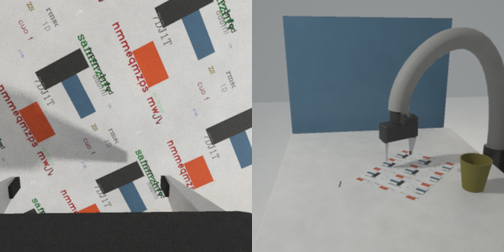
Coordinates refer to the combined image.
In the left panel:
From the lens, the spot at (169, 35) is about 6 inches away.
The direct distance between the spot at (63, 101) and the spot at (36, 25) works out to 2 inches.
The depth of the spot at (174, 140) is 7 inches.
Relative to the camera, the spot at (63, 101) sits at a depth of 7 inches.
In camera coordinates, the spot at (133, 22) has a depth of 6 inches.
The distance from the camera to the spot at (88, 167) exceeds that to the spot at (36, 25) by 1 inch.
